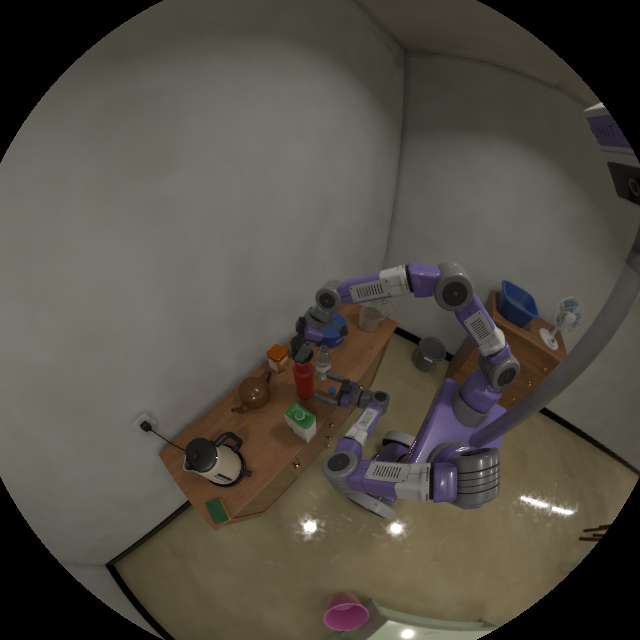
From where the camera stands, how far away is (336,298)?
0.51 meters

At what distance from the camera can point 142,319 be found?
45.9 centimetres

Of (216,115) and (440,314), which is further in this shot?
(440,314)

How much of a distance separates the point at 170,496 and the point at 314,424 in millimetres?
1155

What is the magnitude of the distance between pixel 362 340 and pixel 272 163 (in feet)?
3.07

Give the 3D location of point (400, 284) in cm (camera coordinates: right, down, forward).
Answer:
(17.6, -7.8, 44.2)

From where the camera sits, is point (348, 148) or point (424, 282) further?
point (348, 148)

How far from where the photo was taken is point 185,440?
0.70m

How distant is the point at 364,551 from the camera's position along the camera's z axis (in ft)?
2.62

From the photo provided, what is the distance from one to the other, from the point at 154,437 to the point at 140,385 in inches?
11.79

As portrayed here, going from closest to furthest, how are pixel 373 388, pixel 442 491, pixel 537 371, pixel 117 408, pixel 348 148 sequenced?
1. pixel 442 491
2. pixel 117 408
3. pixel 348 148
4. pixel 537 371
5. pixel 373 388

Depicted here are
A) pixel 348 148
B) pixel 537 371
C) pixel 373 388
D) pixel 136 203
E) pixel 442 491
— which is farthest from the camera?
pixel 373 388

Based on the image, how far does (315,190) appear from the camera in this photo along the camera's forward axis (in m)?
0.79

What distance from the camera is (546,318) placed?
105.5cm

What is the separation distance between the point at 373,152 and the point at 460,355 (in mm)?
1728

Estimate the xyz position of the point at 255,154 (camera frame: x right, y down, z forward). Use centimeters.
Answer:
(-19.9, -51.0, 50.4)

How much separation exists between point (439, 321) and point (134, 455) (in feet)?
7.83

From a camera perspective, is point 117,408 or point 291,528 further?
point 291,528

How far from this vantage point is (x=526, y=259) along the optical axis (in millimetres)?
1012

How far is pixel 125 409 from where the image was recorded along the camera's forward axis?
46.8cm

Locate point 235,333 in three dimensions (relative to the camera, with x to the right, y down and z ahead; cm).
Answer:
(-33.5, 5.4, 80.7)

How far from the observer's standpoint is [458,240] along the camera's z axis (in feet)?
4.39

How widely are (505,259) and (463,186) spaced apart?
622mm
